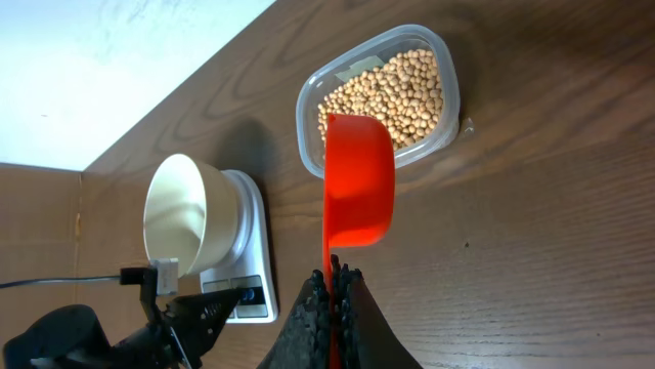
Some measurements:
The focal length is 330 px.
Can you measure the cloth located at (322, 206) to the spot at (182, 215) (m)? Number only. Not in frame
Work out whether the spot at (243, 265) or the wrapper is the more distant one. No wrapper in this image
Find a scale. Give the pixel, then the depth in m. (249, 269), 0.452m
How far off is the bowl located at (180, 221) from whoever took this picture (m)? Number only. 0.510
Give the pixel coordinates of the tan beans. (389, 92)
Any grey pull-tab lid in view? No
